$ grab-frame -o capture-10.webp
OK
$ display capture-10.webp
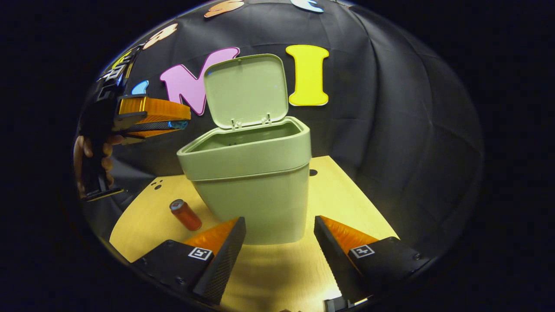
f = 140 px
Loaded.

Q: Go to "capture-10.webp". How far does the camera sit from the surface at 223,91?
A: 0.273 m
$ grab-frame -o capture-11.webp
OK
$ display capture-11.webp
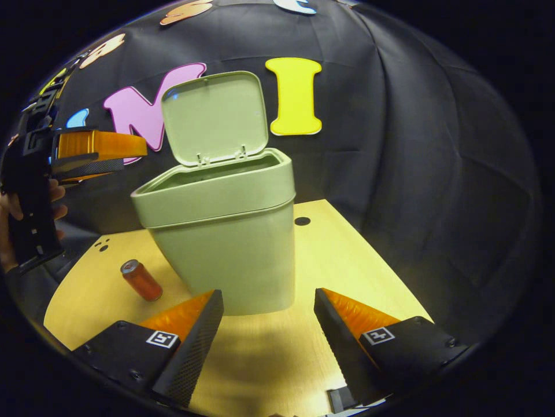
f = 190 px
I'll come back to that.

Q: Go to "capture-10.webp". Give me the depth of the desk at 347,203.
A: 0.363 m
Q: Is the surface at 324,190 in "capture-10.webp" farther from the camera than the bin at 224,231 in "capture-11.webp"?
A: yes
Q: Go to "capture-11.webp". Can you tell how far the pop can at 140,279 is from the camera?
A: 0.284 m
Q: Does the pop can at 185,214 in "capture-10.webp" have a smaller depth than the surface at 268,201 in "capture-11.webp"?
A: no
